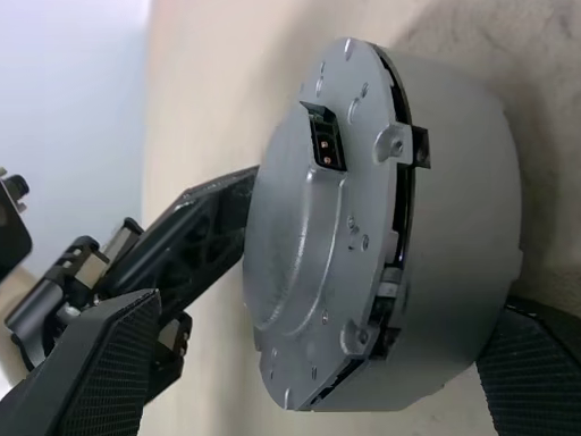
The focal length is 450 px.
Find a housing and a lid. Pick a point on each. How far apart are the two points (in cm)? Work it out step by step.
Housing: at (444, 253), depth ≈ 7.4 cm
Lid: at (313, 265), depth ≈ 9.2 cm
Gap in the image plane ≈ 2.0 cm
Depth gap = 9.2 − 7.4 = 1.8 cm
Total distance = √(gap in the image plane² + depth gap²) = √(2.0² + 1.8²) = 2.7 cm
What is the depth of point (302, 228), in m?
0.092
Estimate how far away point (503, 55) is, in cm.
9.7
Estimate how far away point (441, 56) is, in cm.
11.5
